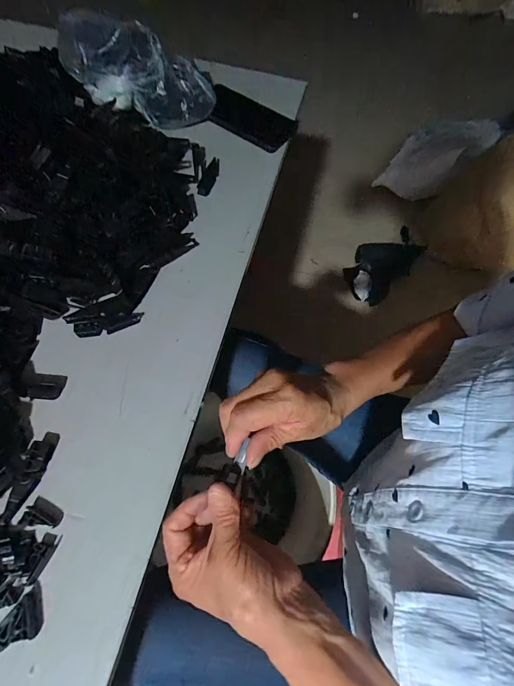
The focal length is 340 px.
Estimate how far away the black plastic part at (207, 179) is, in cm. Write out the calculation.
Edge pixels: (215, 157), (203, 196)
True size ~ 5.8 cm
Apparent size = sqrt((215 - 203)**2 + (196 - 157)**2) = 41 px
Distance = focal length * true size / apparent size = 340 * 5.8 / 41 = 48.1 cm
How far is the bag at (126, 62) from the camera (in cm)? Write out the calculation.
Edge pixels: (57, 36), (215, 103)
True size ~ 23.9 cm
Apparent size = sqrt((215 - 57)**2 + (103 - 36)**2) = 172 px
Distance = focal length * true size / apparent size = 340 * 23.9 / 172 = 47.2 cm
